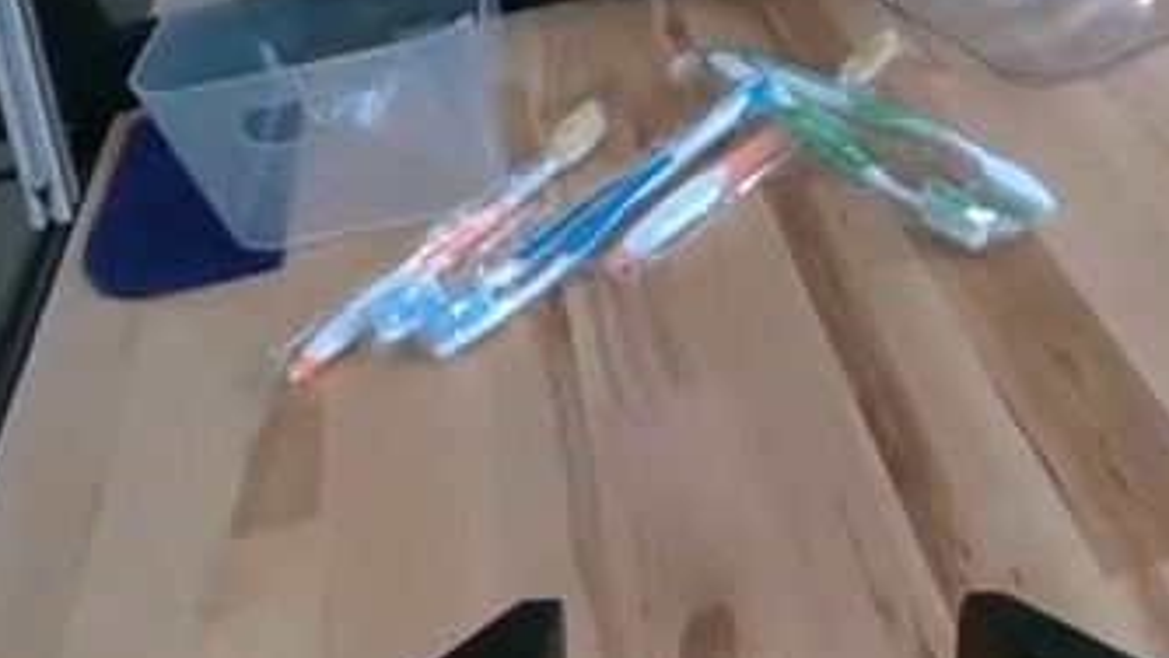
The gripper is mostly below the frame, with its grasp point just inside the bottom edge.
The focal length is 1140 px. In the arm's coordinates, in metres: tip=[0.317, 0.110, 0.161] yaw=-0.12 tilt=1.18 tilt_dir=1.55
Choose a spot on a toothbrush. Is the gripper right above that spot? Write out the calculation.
Toothbrush: pixel (383, 306)
Going straight down, the gripper lands: below the image
Offset right in the image ~ -0.164 m
Offset up in the image ~ 0.291 m
Image right, in the arm's axes = (cos(yaw), sin(yaw)) = (cos(-0.12), sin(-0.12)) = (0.993, -0.120)
Image up, in the arm's axes = (-sin(yaw), cos(yaw)) = (0.120, 0.993)
Move = offset right * image right + offset up * image up = -0.164 * (0.993, -0.120) + 0.291 * (0.120, 0.993) = (-0.128, 0.309) m
Target = tip + move = (0.317, 0.110) + (-0.128, 0.309) = (0.189, 0.419) m
Distance to move = sqrt((-0.128)**2 + 0.309**2) = 0.334 m
Lined up (within 0.02 m)? 0.334 >= 0.02, so no
